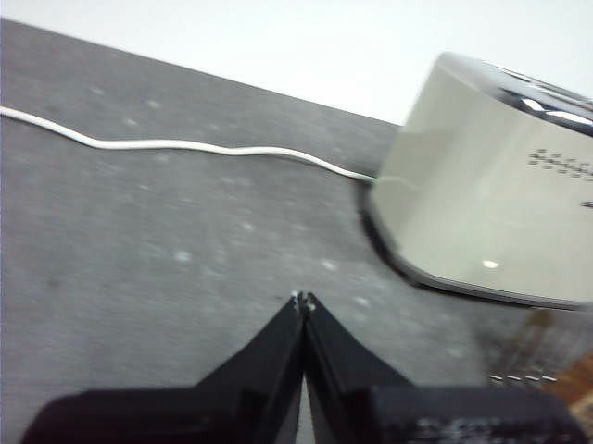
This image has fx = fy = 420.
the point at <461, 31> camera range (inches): 30.0
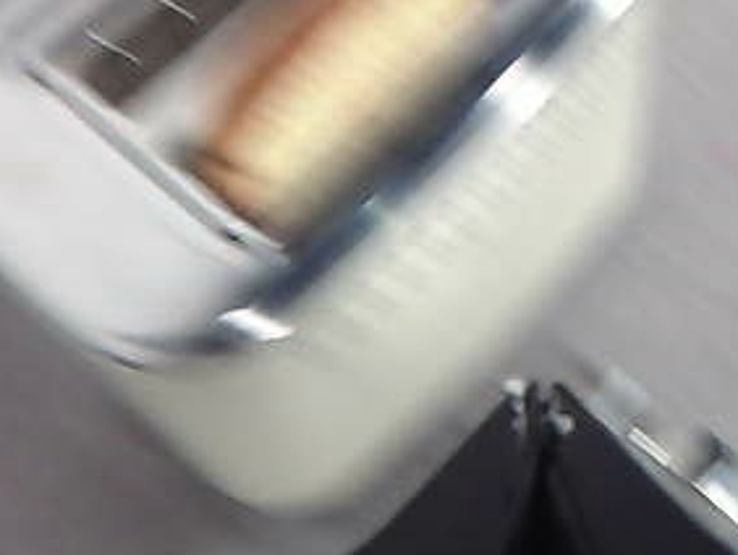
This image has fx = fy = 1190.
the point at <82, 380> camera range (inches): 21.9
